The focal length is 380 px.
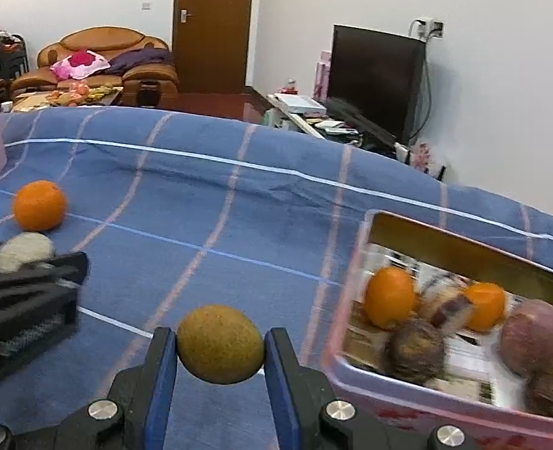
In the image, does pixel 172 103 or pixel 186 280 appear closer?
pixel 186 280

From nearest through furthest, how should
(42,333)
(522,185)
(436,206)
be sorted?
(42,333) → (436,206) → (522,185)

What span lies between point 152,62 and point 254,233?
3.30 meters

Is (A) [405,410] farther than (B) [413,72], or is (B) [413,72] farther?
(B) [413,72]

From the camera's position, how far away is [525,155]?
1025mm

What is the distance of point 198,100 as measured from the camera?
3824 mm

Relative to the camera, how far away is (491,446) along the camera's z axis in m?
0.13

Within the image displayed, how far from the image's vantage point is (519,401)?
0.18 metres

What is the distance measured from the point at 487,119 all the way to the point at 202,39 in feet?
11.52

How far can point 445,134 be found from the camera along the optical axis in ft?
4.59

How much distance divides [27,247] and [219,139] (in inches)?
8.21

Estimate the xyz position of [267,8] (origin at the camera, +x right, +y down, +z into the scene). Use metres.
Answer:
(-0.012, -2.280, 3.487)

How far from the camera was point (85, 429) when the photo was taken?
0.06m

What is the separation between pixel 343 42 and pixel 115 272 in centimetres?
192.6

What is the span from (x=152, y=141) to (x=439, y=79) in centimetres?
144.6

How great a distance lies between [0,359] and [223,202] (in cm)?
24.2

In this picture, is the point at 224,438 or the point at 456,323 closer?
the point at 224,438

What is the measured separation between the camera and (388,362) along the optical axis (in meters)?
0.19

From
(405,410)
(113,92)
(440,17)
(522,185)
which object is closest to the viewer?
(405,410)

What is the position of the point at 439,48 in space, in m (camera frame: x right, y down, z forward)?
(0.718, -0.742, 1.364)

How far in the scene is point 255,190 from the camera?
30.5cm

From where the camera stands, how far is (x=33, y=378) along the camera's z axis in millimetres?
150

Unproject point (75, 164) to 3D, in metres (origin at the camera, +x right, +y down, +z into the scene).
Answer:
(-0.202, -0.064, 0.337)
